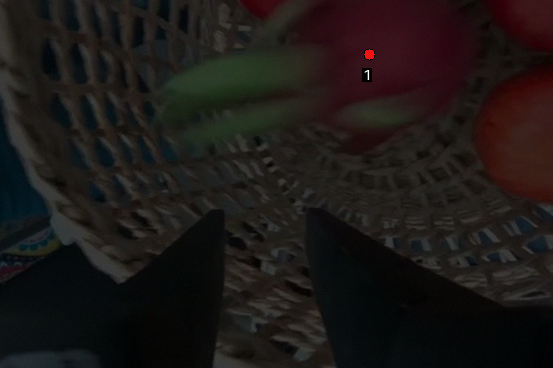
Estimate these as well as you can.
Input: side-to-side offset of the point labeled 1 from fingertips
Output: 2.0 inches right.
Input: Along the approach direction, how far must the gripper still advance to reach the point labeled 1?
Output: 3.0 inches.
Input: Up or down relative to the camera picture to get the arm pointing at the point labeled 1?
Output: Up.
